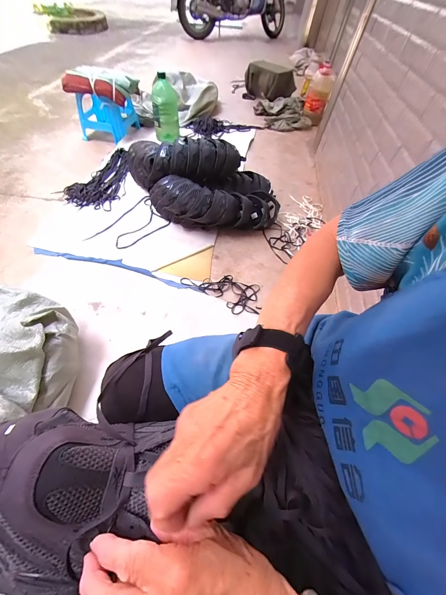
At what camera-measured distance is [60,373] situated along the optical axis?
0.639m

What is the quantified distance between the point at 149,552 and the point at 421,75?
1236 mm

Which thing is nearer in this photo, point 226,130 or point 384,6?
point 384,6

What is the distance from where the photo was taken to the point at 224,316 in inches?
36.64

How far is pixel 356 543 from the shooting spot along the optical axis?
240mm

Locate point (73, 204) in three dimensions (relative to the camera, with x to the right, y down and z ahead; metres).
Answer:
(-0.745, -0.463, 1.261)

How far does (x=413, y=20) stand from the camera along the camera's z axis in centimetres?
93.4

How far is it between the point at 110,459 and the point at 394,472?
245mm

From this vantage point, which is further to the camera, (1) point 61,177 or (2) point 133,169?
(1) point 61,177

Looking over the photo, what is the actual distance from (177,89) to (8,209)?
173.9cm

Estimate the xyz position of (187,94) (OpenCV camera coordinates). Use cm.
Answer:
(-31.1, -176.2, 219.9)

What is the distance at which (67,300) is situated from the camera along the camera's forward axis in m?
0.917

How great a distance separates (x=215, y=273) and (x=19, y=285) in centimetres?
74.8

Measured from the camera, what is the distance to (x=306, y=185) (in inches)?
62.14

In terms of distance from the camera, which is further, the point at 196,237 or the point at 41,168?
the point at 41,168

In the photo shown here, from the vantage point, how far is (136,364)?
34.1cm

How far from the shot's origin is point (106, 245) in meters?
1.101

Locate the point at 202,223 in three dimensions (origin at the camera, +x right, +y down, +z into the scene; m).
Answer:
(-0.093, -0.335, 1.144)

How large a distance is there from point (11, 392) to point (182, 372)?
1.682ft

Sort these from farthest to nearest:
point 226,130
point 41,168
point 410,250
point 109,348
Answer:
point 226,130
point 41,168
point 109,348
point 410,250

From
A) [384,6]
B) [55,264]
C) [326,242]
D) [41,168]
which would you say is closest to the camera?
[326,242]

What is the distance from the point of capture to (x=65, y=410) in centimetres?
27.9

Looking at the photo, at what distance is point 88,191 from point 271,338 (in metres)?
1.436
